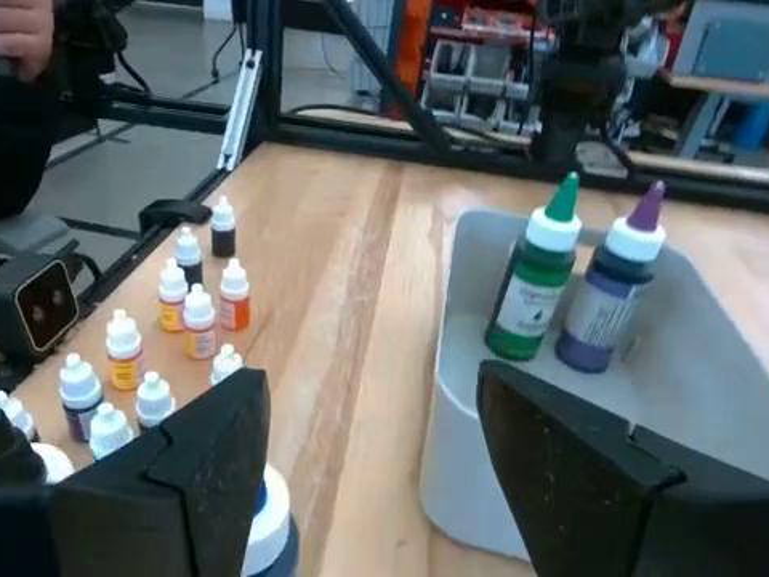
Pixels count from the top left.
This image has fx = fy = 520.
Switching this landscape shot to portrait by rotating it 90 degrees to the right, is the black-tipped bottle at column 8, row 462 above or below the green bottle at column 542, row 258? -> above
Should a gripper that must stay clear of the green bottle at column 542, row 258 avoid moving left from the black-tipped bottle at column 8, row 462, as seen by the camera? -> no
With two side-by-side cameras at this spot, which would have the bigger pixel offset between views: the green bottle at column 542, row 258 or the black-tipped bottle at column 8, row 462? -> the black-tipped bottle
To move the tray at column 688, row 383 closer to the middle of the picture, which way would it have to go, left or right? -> left
